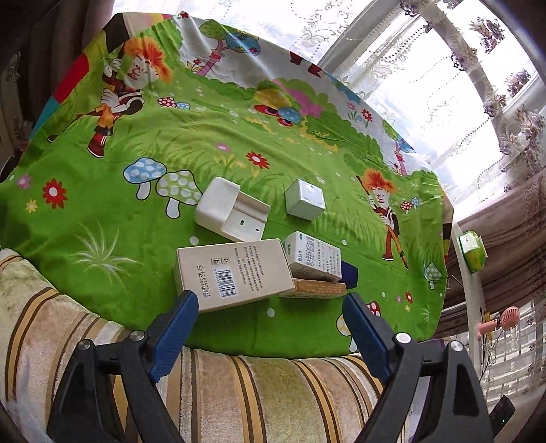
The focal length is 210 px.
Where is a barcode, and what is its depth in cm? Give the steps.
Location: (226, 283)
Opposite edges: (221, 268), (229, 296)
Apparent size = √((229 - 221)² + (296 - 268)²) = 29 px
Real size ≈ 2.3 cm
Depth = focal length · real size / apparent size = 210 · 2.3 / 29 = 16.7 cm
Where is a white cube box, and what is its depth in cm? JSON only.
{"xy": [304, 199], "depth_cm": 27.0}
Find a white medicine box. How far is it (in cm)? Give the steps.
Location: (314, 256)
Opposite edges: (310, 280), (313, 237)
Apparent size = √((313 - 310)² + (280 - 237)²) = 43 px
Real size ≈ 4.9 cm
Depth = focal length · real size / apparent size = 210 · 4.9 / 43 = 23.9 cm
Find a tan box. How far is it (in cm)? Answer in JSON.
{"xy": [317, 290], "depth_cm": 22.2}
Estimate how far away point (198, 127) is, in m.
0.290
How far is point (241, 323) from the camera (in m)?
0.197
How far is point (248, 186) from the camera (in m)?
0.281
